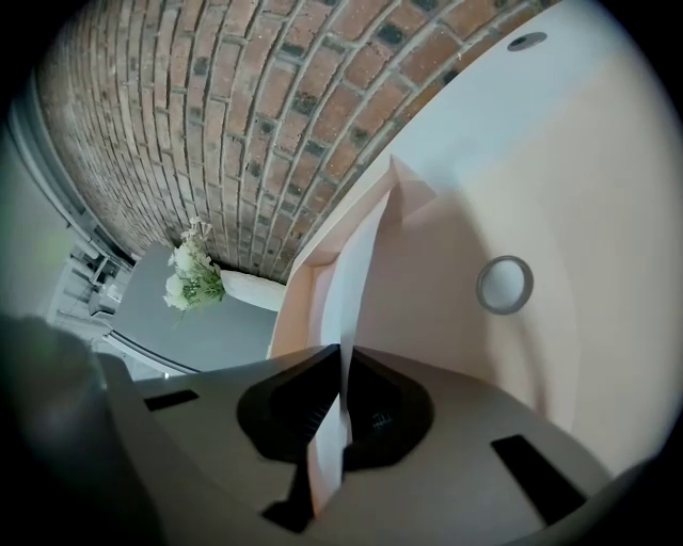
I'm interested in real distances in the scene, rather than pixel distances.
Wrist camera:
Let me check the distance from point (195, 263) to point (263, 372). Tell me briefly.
Approximately 35.3 centimeters.
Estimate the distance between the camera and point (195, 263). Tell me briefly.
The depth is 27.4 centimeters.
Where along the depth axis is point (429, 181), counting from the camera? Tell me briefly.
Depth: 13.2 centimeters.
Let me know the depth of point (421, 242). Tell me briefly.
Around 12.0 centimeters.
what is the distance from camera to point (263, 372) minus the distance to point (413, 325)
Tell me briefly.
Just about -3.7 centimeters.
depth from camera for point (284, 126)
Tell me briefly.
Approximately 24.2 centimeters.
